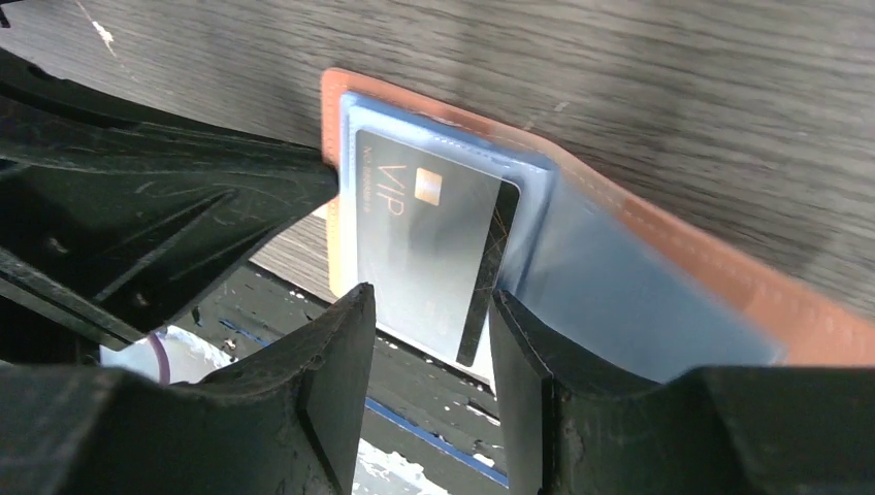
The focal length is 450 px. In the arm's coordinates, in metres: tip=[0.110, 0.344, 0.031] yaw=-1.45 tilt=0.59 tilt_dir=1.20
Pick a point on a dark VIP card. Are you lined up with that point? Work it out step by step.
Dark VIP card: pixel (435, 208)
Where the gripper would land: (448, 279)
Offset right in the picture: about -0.005 m
Offset up in the picture: about 0.028 m
Picture right, in the arm's axes = (cos(yaw), sin(yaw)) = (cos(-1.45), sin(-1.45)) = (0.121, -0.993)
Picture up, in the arm's axes = (-sin(yaw), cos(yaw)) = (0.993, 0.121)
Move = offset right * picture right + offset up * picture up = -0.005 * (0.121, -0.993) + 0.028 * (0.993, 0.121) = (0.027, 0.008) m
Goal = tip + move = (0.110, 0.344) + (0.027, 0.008) = (0.137, 0.352) m
Distance to move = sqrt(0.027^2 + 0.008^2) = 0.028 m
Lined up (within 0.02 m)? 0.028 >= 0.02, so no
